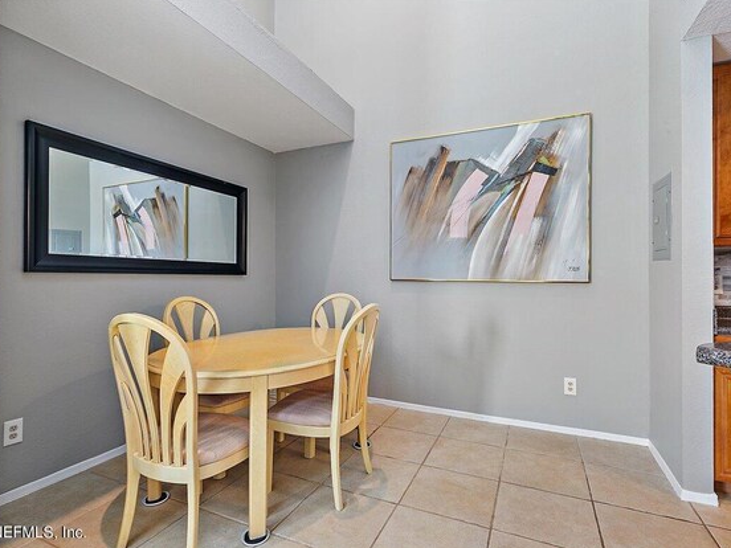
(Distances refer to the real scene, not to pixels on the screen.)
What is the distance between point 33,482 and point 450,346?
8.70 ft

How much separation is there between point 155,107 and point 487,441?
3191 millimetres

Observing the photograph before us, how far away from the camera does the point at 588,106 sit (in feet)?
8.41

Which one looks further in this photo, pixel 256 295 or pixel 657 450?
pixel 256 295

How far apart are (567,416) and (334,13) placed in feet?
12.7

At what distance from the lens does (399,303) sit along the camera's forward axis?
3.13 m

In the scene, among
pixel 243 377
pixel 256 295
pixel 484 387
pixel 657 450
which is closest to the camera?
pixel 243 377

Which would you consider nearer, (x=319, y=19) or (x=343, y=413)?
(x=343, y=413)

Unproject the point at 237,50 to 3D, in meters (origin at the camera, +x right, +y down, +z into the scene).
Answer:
(-0.70, -1.22, 2.02)

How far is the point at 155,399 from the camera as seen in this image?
190 centimetres

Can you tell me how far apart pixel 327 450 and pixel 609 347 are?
78.6 inches

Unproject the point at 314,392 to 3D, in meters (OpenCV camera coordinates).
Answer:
(-0.30, 0.68, 2.14)

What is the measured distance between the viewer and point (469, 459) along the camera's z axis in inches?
88.2

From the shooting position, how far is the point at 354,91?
3310 millimetres

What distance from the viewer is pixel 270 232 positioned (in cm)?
363

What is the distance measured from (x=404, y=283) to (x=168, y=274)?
1789 mm

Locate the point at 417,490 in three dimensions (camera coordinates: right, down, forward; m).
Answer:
(0.27, 1.11, 1.91)

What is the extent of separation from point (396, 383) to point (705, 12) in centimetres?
282

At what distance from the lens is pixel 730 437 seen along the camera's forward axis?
1.80m

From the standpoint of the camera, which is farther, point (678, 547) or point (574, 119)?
point (574, 119)

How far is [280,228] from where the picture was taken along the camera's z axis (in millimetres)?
3658

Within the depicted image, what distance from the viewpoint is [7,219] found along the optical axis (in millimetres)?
1807

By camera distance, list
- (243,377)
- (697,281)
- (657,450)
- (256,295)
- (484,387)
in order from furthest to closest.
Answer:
(256,295) → (484,387) → (657,450) → (697,281) → (243,377)
